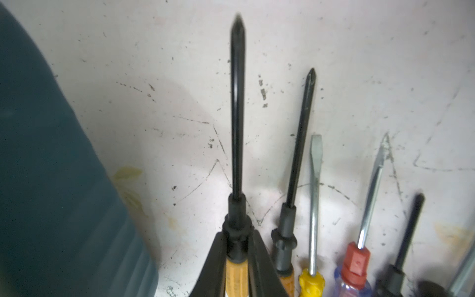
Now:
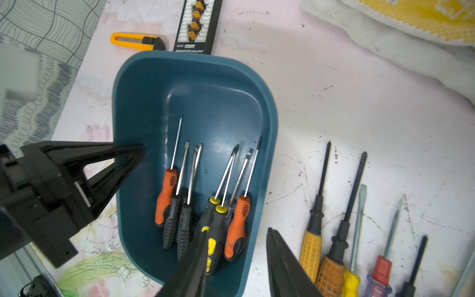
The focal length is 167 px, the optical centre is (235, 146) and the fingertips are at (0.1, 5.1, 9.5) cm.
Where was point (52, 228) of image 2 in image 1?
out of view
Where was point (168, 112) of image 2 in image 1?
out of view
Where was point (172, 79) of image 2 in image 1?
out of view
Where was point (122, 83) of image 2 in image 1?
out of view
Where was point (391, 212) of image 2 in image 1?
[365, 169]
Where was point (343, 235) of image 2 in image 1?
[287, 229]
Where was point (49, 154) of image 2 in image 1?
out of view
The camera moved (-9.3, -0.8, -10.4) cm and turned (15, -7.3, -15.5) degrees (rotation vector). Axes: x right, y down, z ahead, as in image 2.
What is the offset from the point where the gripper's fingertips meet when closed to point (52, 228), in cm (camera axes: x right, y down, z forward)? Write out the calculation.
In image 1: out of view, so can't triangulate
Depth: about 11.1 cm
Right of the camera: about -12.2 cm
Down from the camera: about 5.2 cm
Offset = (right, down, depth) - fingertips = (-12.2, 5.2, 11.1) - (0.1, 5.1, 9.5) = (-12.3, 0.1, 1.6) cm
Between the fingers? no
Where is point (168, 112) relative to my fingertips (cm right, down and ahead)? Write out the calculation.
In image 1: out of view, so can't triangulate
Depth: about 22.4 cm
Right of the camera: about -8.9 cm
Down from the camera: about -4.1 cm
Offset = (right, down, depth) - fingertips = (-8.9, -4.1, 22.4) - (0.1, 5.1, 9.5) = (-9.0, -9.2, 12.9) cm
Between the fingers? no
